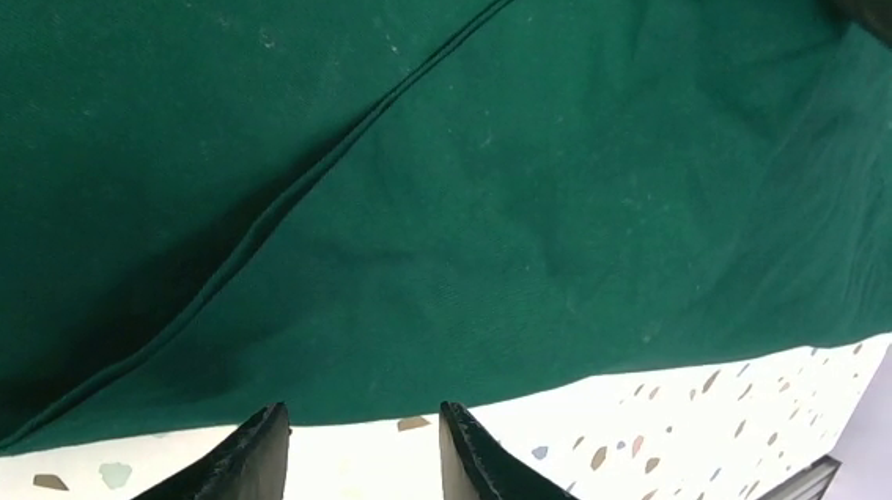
whats the distance gripper tips -> the dark green cloth drape @ (216, 172)
Report lengths in inches. A rough figure will do.
Answer:
3
